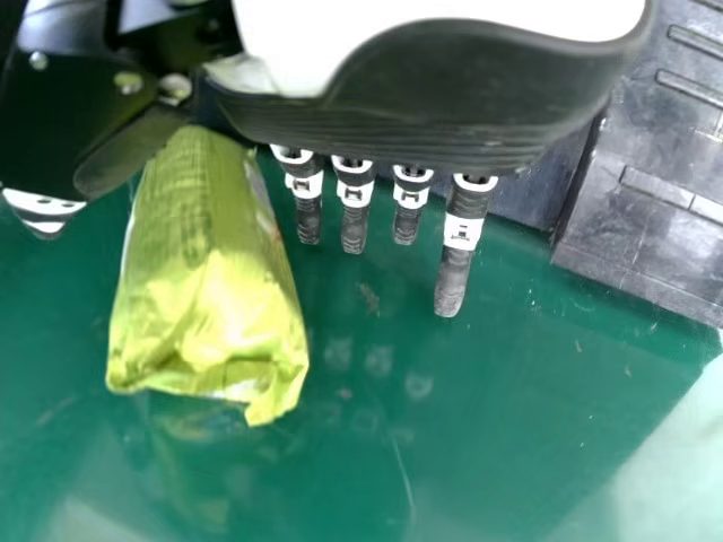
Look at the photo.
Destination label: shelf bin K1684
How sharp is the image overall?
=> The image is rather soft, with fine details looking blurry.
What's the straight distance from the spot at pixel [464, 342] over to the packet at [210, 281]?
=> about 0.099 m
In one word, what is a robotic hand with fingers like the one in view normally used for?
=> Grasping
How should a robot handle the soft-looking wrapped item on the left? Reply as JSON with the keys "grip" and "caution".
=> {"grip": "gentle, around the sides", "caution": "avoid squeezing hard, as the contents may crush"}
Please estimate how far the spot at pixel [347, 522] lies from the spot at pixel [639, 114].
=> about 0.174 m
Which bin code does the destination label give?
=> Bin K1684
